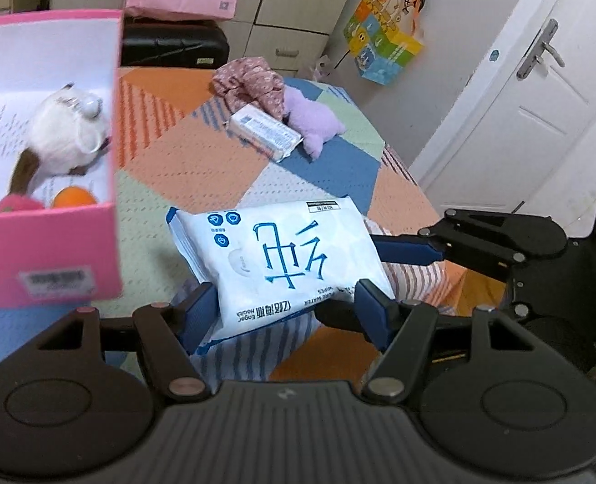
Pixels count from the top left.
Question: Tell me the distance from the camera to point (235, 367).
(A) 34.5 cm
(B) 23.5 cm
Answer: (B) 23.5 cm

Question: Tell me the distance from the camera to point (56, 318).
(A) 10.1 cm
(B) 19.4 cm
Answer: (B) 19.4 cm

Question: Tell me the distance from the camera to point (448, 29).
(A) 73.9 cm
(B) 39.1 cm
Answer: (A) 73.9 cm

Question: Tell me the distance from the camera to point (273, 239).
(A) 6.2 cm
(B) 17.5 cm
(C) 10.4 cm
(D) 29.4 cm
Answer: (B) 17.5 cm

